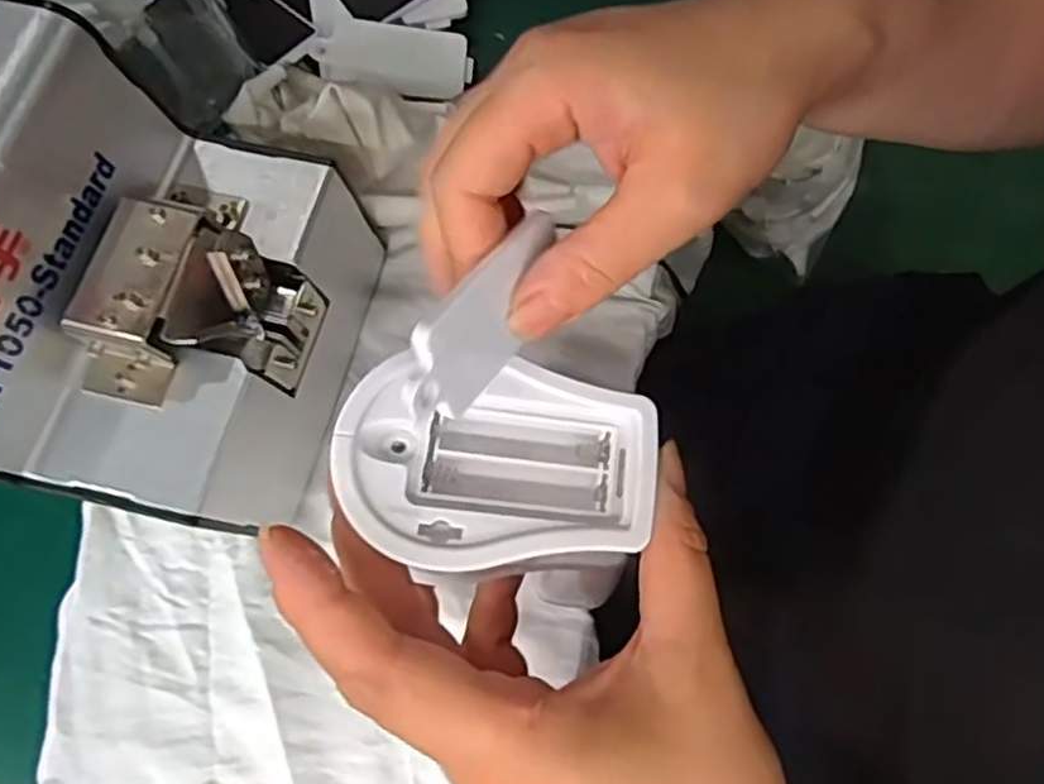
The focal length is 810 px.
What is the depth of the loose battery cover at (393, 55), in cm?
37.7
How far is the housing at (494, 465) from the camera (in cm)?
23.1
